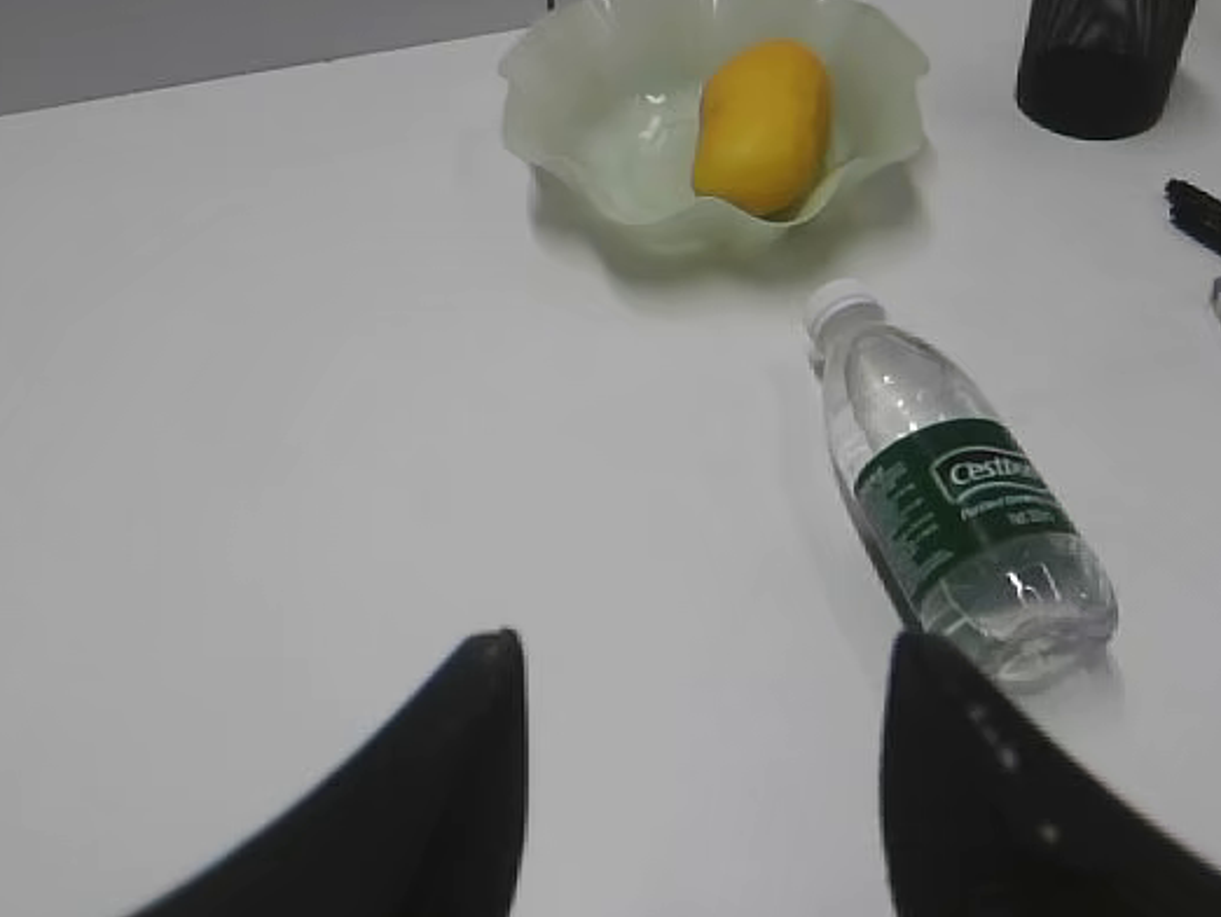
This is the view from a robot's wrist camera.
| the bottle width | 5.8 cm |
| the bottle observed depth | 35.9 cm |
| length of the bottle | 17.3 cm |
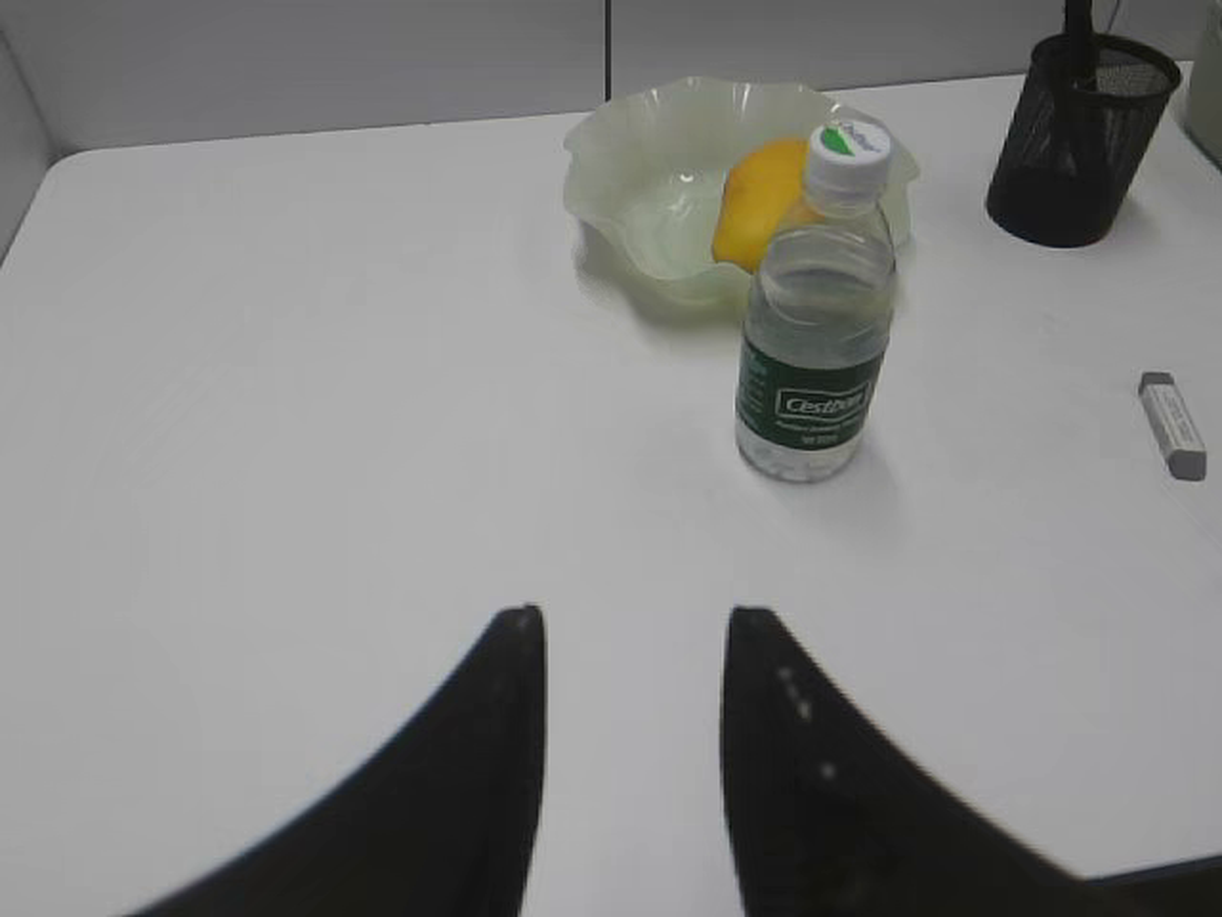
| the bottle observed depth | 38.5 cm |
